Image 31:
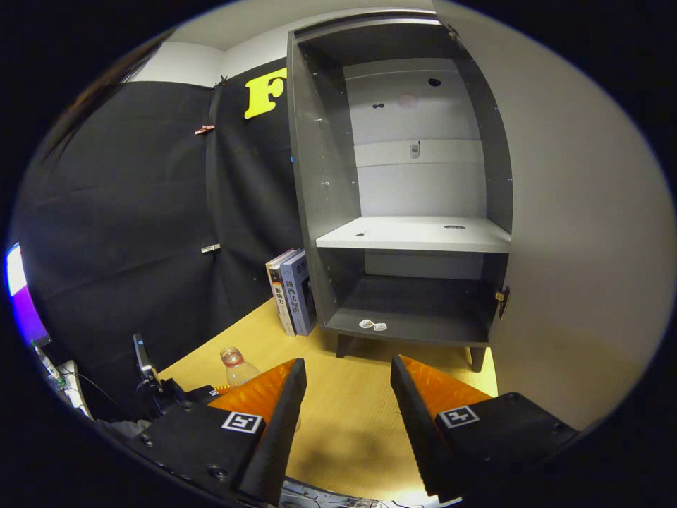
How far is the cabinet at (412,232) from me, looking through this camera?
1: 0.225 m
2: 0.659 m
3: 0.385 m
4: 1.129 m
3
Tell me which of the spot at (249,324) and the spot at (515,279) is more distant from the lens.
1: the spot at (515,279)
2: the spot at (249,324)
2
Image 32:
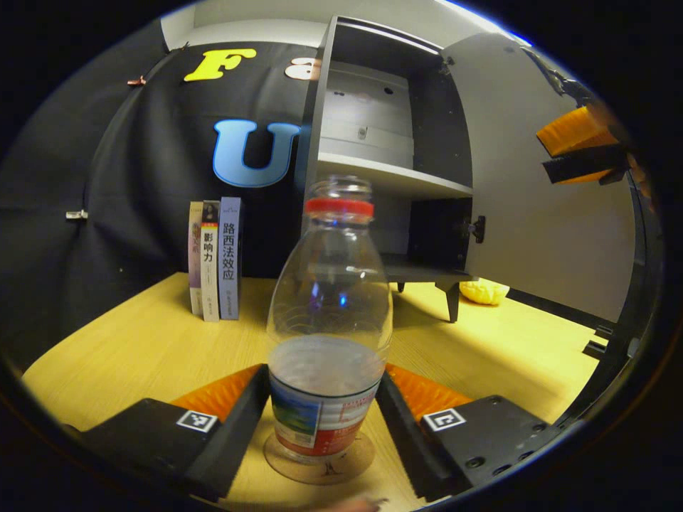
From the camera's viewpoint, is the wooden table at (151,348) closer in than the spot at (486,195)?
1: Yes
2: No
1
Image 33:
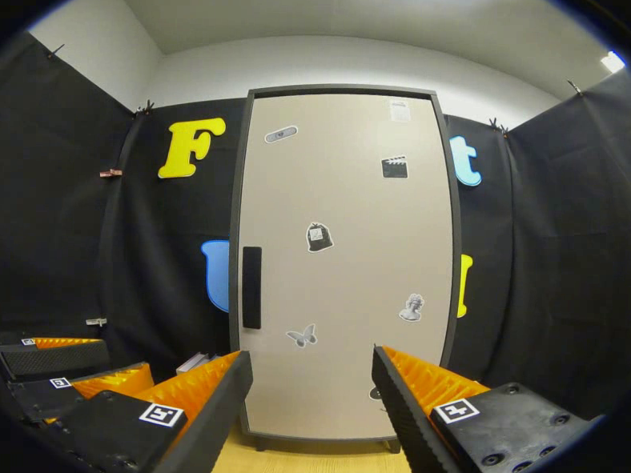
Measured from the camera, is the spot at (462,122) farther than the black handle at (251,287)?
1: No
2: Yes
2
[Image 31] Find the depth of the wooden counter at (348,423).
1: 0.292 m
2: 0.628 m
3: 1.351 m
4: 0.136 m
1
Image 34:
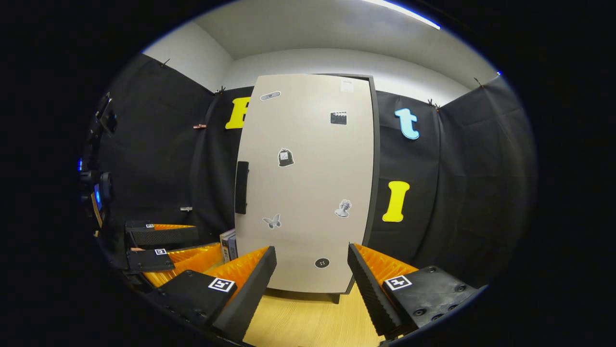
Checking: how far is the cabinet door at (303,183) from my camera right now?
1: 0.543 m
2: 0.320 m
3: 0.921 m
2
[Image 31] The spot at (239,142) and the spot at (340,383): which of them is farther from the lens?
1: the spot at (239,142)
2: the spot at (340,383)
1
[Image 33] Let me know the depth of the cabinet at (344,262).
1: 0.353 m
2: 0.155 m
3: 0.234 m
1
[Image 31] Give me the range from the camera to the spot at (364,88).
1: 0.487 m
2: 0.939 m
1
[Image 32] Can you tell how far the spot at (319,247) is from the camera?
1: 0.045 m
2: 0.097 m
2
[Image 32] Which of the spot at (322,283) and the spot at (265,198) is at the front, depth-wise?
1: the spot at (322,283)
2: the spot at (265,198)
1
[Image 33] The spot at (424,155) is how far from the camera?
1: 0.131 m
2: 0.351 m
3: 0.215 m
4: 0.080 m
2
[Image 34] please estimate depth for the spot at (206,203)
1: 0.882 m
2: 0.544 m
1
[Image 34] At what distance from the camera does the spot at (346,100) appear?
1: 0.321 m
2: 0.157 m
1
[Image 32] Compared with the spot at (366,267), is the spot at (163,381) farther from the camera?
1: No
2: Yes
2
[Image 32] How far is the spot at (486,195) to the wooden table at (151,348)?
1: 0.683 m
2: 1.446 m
1
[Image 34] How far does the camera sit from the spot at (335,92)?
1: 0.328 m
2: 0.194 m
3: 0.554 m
1
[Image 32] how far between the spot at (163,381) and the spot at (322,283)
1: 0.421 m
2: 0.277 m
2
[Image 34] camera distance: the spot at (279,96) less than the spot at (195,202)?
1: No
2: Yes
2
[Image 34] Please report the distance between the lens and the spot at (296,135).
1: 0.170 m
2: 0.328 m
2
